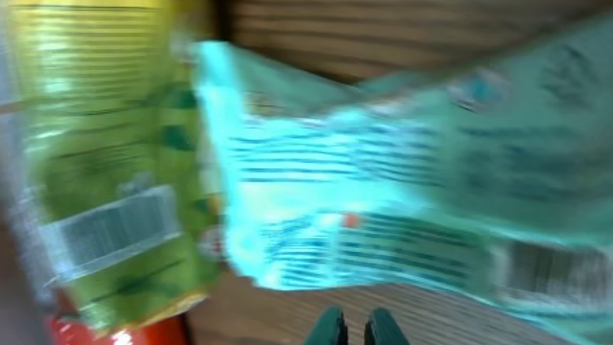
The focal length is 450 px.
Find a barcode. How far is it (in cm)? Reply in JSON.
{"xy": [95, 238], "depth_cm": 13.7}
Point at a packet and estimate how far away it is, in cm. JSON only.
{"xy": [482, 178], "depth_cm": 10.1}
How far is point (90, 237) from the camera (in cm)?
13.6
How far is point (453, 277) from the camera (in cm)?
10.5
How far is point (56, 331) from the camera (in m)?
0.225
